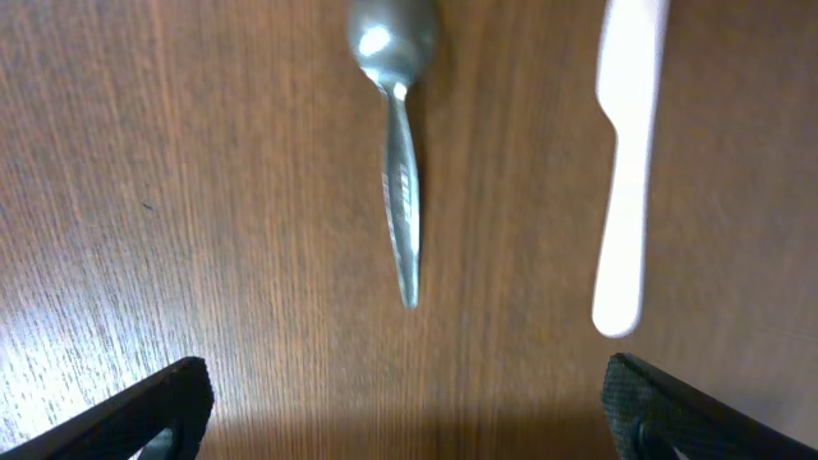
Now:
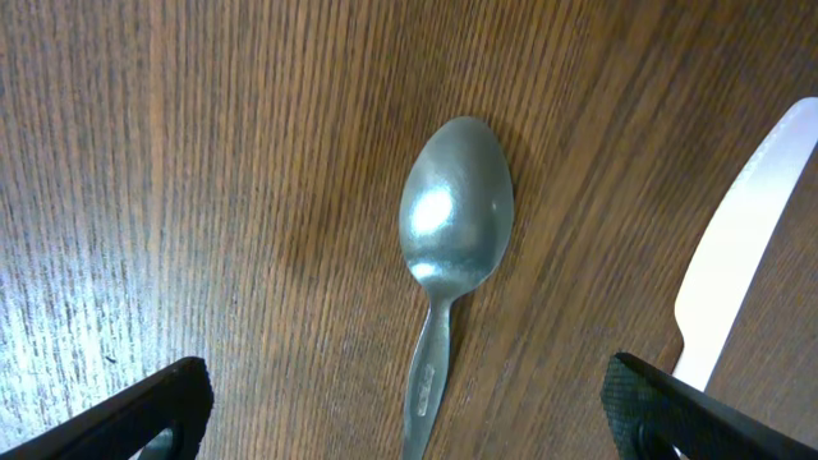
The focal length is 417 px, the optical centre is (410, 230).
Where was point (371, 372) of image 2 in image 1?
[357, 195]
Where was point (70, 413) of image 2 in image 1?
[122, 261]
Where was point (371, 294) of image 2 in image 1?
[343, 119]
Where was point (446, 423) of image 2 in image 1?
[432, 242]
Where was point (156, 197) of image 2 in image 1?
[161, 52]
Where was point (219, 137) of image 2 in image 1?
out of view
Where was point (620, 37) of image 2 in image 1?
out of view
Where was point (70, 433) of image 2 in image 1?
on the gripper
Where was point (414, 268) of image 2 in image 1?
[369, 72]
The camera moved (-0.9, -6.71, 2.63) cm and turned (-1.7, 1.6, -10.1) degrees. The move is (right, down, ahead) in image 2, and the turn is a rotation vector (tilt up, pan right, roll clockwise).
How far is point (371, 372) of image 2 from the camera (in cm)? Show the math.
In image 1: (357, 195)
Lens distortion: small
Without the rotation = (357, 195) rotated by (1.7, -1.6, 10.1) degrees = (353, 173)
Parallax in y = 173 - 372 = -199 px
Pixels from centre = 173 - 230 = -57 px
Depth = (focal length * move down - pixels from centre * move ahead) / parallax = (417 * (-6.71) - (-57) * 2.63) / (-199) = (-2798.07 - (-149.91)) / (-199) = -2648.16 / (-199) = 13.3 cm
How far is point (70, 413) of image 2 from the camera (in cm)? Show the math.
In image 1: (122, 261)
Lens distortion: small
Without the rotation = (122, 261) rotated by (1.7, -1.6, 10.1) degrees = (105, 196)
Parallax in y = 196 - 413 = -217 px
Pixels from centre = 196 - 230 = -34 px
Depth = (focal length * move down - pixels from centre * move ahead) / parallax = (417 * (-6.71) - (-34) * 2.63) / (-217) = (-2798.07 - (-89.42)) / (-217) = -2708.65 / (-217) = 12.5 cm
